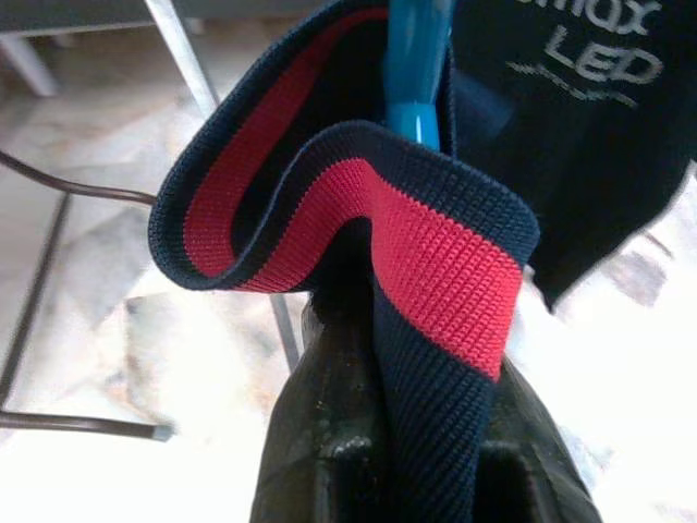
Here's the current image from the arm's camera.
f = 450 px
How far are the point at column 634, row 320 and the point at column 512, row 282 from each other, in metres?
The distance is about 0.974 metres.
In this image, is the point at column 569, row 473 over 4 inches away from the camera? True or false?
false
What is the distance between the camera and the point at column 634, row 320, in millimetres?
About 865 millimetres from the camera.
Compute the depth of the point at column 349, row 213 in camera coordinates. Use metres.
It's 0.075 metres away.
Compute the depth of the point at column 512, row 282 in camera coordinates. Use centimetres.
Approximately 5.4 centimetres.
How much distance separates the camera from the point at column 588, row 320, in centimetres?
About 86.2 centimetres.
